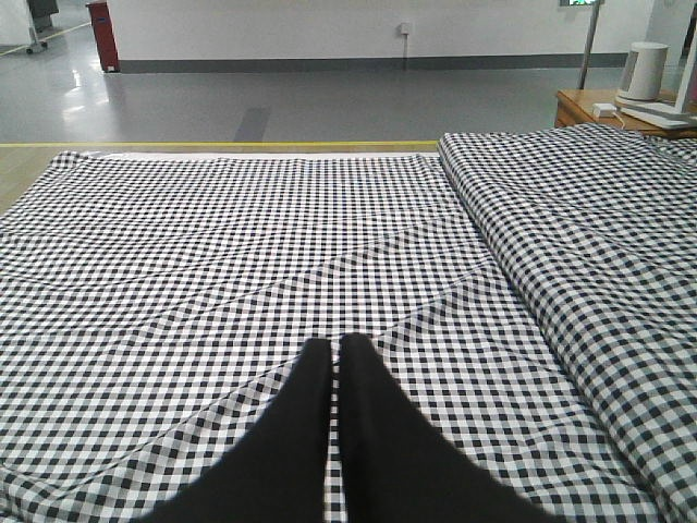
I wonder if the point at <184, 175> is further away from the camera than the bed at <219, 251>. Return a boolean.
true
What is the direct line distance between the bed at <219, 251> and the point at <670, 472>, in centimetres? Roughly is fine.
~77 centimetres
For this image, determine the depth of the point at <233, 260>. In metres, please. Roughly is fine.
~1.00 metres
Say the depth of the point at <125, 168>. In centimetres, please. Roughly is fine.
~141 centimetres
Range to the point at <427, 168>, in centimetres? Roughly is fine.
~138 centimetres
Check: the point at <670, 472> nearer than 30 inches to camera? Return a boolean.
true
